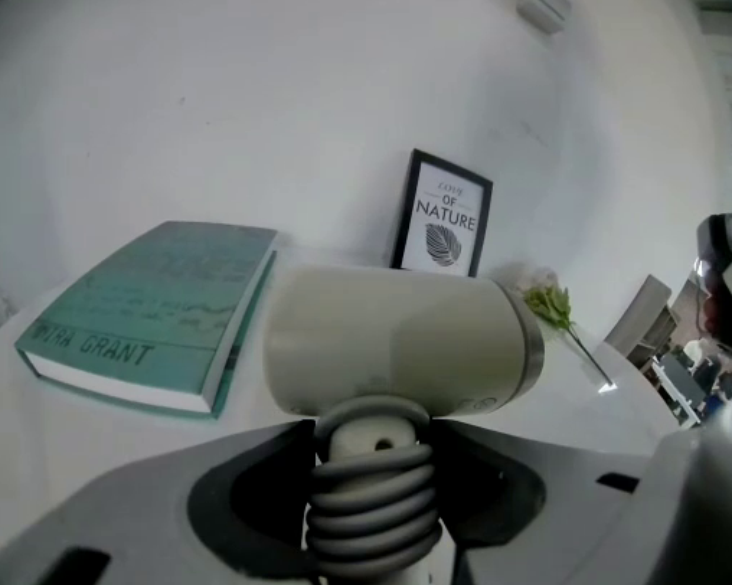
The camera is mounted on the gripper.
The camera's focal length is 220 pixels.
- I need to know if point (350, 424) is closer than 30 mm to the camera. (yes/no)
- no
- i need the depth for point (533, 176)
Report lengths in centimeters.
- 34.3 cm
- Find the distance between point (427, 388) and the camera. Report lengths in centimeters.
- 8.3 cm
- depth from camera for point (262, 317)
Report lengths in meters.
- 0.192 m
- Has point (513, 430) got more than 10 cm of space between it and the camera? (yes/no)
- yes
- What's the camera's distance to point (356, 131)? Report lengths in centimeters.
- 29.3 cm
